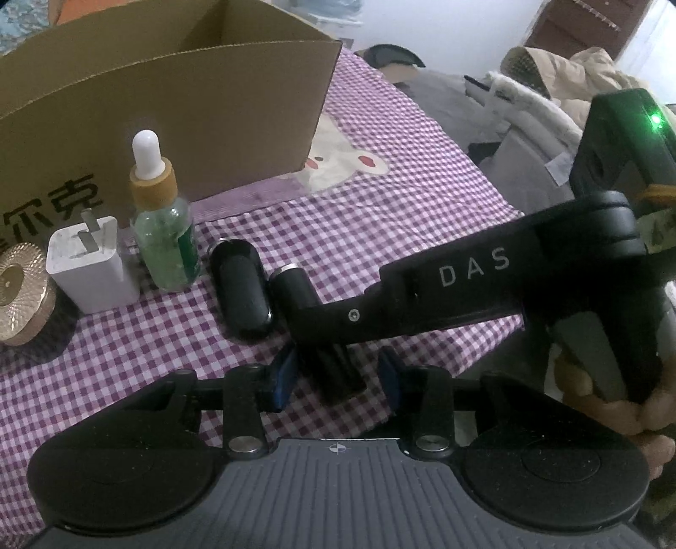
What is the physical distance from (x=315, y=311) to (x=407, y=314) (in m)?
0.05

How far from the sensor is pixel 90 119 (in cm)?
9.7

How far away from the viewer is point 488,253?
0.07 m

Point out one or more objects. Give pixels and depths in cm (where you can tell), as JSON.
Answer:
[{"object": "gold-lidded jar", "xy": [19, 292]}, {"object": "open cardboard box", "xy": [169, 106], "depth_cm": 12.2}, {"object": "black oval case", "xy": [243, 292], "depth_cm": 15.8}, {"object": "cylinder", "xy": [292, 281], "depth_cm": 16.2}, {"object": "green dropper bottle", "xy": [167, 237], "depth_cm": 12.3}, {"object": "white charger plug", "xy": [91, 264], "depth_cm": 10.9}]

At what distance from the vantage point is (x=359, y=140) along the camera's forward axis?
0.28 metres

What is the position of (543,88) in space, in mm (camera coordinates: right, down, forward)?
(446, -414, 493)

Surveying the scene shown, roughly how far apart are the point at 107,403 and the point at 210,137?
0.15 meters

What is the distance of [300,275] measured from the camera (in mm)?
165

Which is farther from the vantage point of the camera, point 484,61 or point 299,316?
point 484,61

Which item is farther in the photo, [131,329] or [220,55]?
[131,329]

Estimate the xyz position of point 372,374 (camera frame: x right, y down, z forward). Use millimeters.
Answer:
(18, 53, 167)

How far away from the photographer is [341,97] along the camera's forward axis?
0.32 metres

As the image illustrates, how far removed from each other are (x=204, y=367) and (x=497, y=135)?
0.69 metres

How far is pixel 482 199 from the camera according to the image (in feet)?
0.94

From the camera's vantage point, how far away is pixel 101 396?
118 millimetres

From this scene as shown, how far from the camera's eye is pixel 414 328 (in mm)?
95

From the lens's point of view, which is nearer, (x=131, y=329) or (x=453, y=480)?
(x=453, y=480)

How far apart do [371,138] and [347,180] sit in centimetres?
7.7
